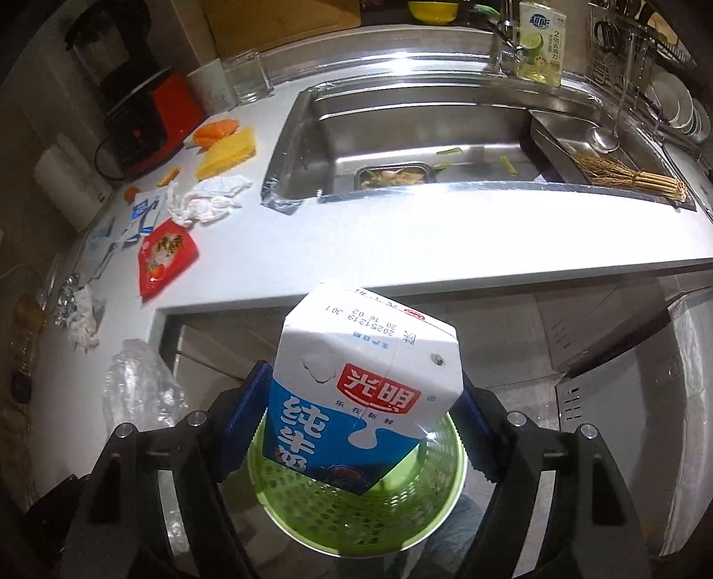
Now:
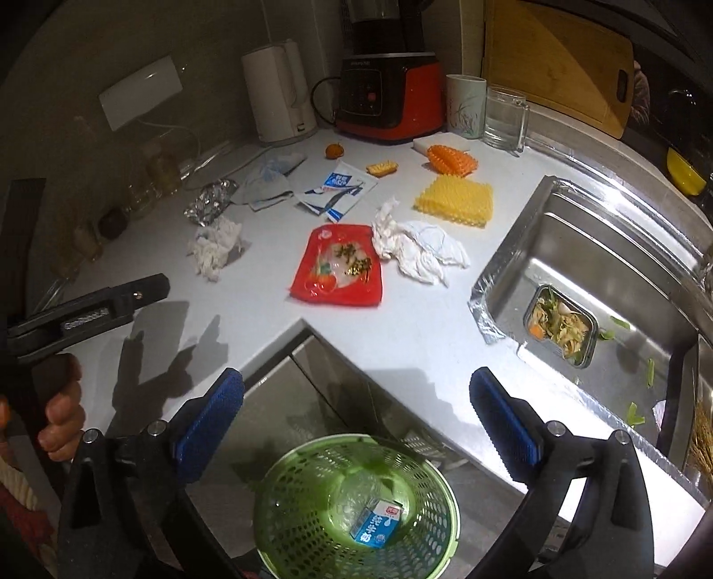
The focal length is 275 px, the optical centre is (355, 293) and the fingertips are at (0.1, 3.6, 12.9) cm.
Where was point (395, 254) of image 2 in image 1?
[194, 217]
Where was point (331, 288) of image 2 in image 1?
[163, 272]
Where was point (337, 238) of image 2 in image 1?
[153, 241]
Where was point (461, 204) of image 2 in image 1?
[229, 151]
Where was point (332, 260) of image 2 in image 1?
[156, 256]
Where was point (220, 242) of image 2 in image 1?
[83, 311]
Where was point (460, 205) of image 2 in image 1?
[228, 152]
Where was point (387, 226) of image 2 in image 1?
[180, 204]
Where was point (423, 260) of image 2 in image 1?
[214, 204]
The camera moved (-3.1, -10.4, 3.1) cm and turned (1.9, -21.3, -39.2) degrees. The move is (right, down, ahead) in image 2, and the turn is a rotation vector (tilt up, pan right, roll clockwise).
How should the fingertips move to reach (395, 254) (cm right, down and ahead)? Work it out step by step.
Same point in image 1: (194, 217)
Lens distortion: too large to triangulate
Estimated depth ~ 28.3 cm
Right of the camera = (x - centre x) * depth / focal length = (395 - 355) * 28.3 / 275 = 4.1 cm
Down from the camera = (y - centre y) * depth / focal length = (254 - 293) * 28.3 / 275 = -4.0 cm
From the fingertips = (right, down, depth) - fingertips = (4.1, -4.0, 28.3) - (0.1, 3.6, 12.9) = (4.0, -7.6, 15.4) cm
Between the fingers? no
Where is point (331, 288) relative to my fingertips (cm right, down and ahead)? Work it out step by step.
Same point in image 1: (163, 272)
Lens distortion: too large to triangulate
Estimated depth ~ 26.8 cm
Right of the camera = (x - centre x) * depth / focal length = (331 - 355) * 26.8 / 275 = -2.3 cm
Down from the camera = (y - centre y) * depth / focal length = (288 - 293) * 26.8 / 275 = -0.5 cm
From the fingertips = (right, down, depth) - fingertips = (-2.3, -0.5, 26.8) - (0.1, 3.6, 12.9) = (-2.4, -4.1, 13.9) cm
Between the fingers? no
